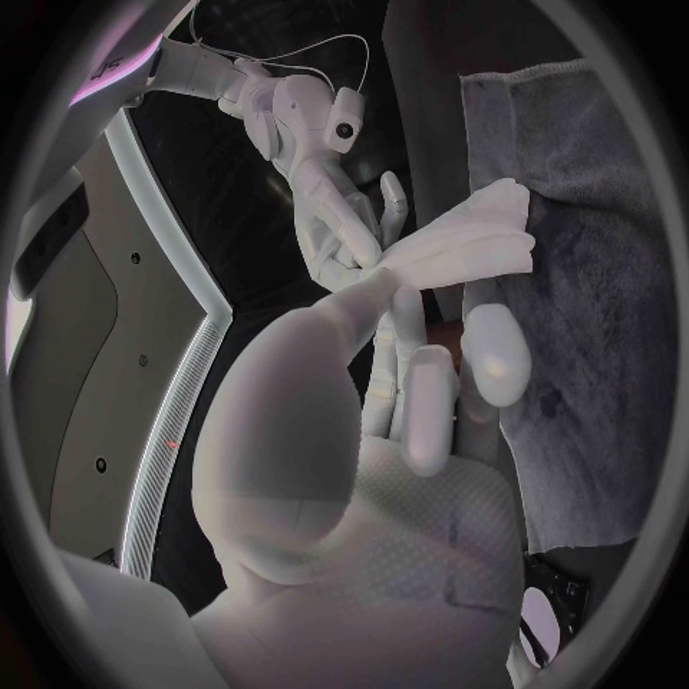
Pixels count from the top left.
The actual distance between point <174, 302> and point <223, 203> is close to 68.7 cm.
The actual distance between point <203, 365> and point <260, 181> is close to 113.4 cm.
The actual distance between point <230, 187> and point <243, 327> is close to 82.0 cm.
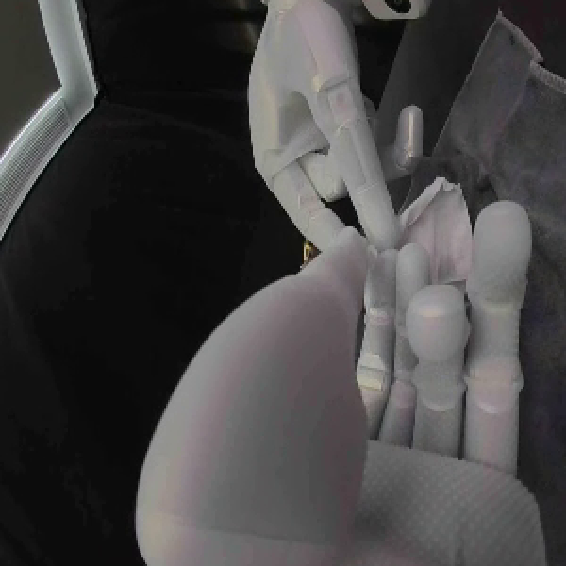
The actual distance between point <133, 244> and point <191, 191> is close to 26.4 cm.
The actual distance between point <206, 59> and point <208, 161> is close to 41.8 cm.
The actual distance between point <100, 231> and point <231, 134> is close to 60.8 cm.
